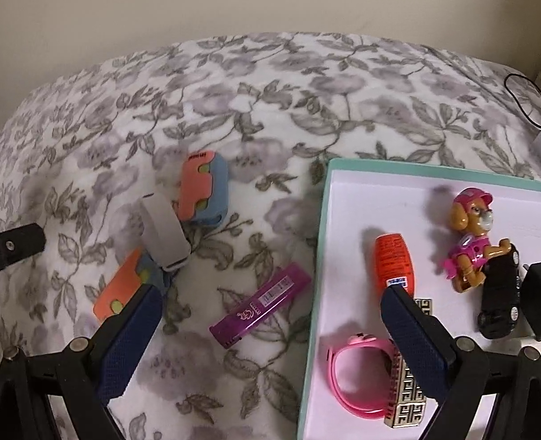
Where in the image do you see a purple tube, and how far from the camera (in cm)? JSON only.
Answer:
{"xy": [261, 307], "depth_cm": 18.2}

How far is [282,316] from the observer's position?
0.187 metres

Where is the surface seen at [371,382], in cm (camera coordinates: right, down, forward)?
(6.8, 11.1, 15.4)

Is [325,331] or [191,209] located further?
[191,209]

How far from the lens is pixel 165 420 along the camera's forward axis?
0.155m

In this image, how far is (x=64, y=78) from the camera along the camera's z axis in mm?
479

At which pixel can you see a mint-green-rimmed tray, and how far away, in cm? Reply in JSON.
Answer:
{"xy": [322, 260], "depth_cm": 18.4}

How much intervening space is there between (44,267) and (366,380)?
33.2 centimetres

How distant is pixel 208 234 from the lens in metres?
0.225

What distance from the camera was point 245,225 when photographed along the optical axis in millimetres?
226

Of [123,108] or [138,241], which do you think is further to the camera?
[123,108]

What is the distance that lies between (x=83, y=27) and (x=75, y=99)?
20.8 centimetres

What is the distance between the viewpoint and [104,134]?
0.314m

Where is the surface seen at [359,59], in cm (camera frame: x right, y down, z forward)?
(12.6, -22.4, 32.1)

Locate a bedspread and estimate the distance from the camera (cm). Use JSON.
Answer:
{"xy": [315, 91], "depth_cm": 29.3}

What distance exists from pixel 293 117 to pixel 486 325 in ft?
0.868

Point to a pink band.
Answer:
(353,376)

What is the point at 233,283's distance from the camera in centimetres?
20.4

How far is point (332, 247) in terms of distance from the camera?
0.672 feet

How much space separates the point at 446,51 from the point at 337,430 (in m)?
0.528

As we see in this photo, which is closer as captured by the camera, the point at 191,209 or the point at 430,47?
the point at 191,209
